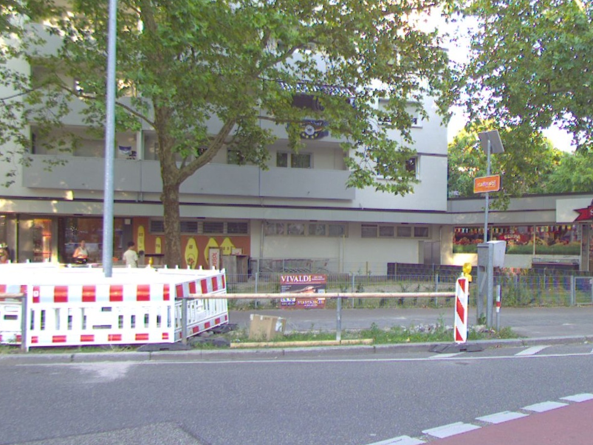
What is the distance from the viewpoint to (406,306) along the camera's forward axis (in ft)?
51.3

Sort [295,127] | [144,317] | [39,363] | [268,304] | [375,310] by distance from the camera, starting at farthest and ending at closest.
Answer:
[295,127] → [268,304] → [375,310] → [144,317] → [39,363]

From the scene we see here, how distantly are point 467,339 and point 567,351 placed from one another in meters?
1.60

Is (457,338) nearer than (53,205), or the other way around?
(457,338)

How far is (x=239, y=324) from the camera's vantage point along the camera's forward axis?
11429 millimetres

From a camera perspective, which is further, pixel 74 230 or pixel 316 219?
pixel 74 230

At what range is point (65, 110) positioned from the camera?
23.3m

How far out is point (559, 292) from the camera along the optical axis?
19394mm

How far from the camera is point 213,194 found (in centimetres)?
2931

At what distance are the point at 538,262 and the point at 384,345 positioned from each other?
20709 millimetres

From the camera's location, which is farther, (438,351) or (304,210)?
(304,210)

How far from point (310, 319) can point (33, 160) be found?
18944mm

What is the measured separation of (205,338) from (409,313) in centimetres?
596

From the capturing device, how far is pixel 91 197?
2816 centimetres

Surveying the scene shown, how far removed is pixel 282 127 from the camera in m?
29.8

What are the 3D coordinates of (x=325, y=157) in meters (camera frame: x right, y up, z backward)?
(1.55, 3.23, -31.66)

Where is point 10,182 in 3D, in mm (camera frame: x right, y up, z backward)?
(-12418, 1641, -27415)

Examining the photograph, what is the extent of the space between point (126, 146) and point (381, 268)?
44.8ft

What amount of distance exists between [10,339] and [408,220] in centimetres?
2198

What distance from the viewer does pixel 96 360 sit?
879 centimetres

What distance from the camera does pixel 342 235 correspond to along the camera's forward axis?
101 feet

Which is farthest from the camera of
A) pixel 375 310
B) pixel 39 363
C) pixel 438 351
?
pixel 375 310

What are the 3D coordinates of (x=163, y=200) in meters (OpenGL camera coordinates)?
(-4.96, 0.77, -23.20)
